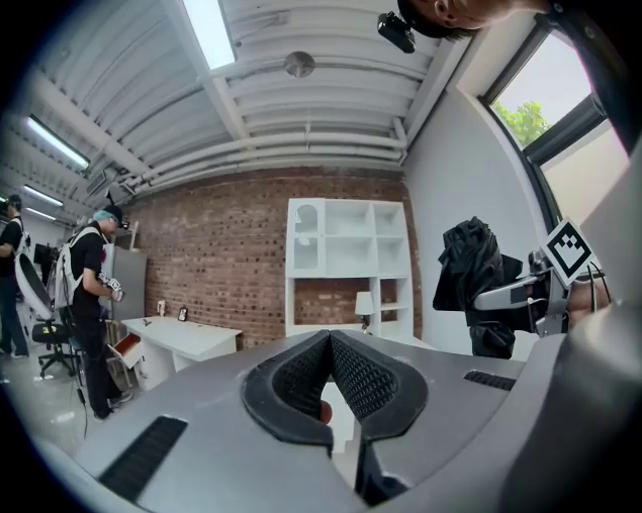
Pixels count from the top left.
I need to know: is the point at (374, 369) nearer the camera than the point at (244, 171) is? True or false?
True
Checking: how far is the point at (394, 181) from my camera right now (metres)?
1.60 m
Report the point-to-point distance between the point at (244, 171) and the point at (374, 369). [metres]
2.15 m
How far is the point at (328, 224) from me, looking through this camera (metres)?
1.42 m
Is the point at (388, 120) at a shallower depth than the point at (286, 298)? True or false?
False
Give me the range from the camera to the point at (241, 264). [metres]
1.45 m
